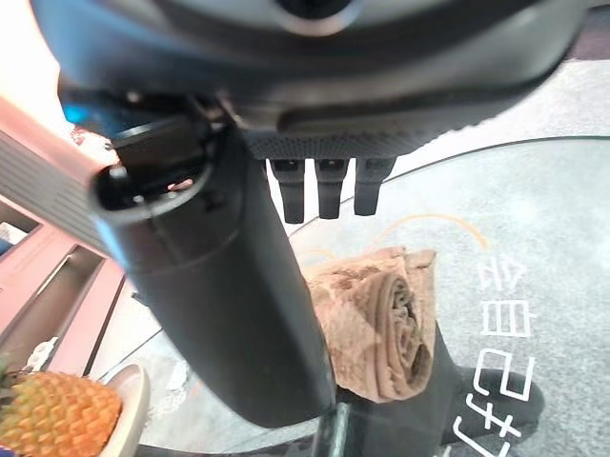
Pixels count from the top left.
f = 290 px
Input: Say the depth of the surface at x=269, y=404.
Output: about 91 mm
Input: I want to know how far the surface at x=232, y=168 is from the camera.
Output: about 62 mm
Input: The surface at x=601, y=383 or the surface at x=246, y=399: which one is nearer the camera?
Output: the surface at x=246, y=399
Input: Give the 3D distance separating the surface at x=269, y=404 and the surface at x=601, y=383.
Output: about 626 mm
Input: What's the distance to the surface at x=287, y=334 from the camera position?
Output: about 82 mm
Input: Say the depth of the surface at x=184, y=275.
Output: about 63 mm
Input: What's the camera depth reading for the surface at x=251, y=306?
Output: about 74 mm
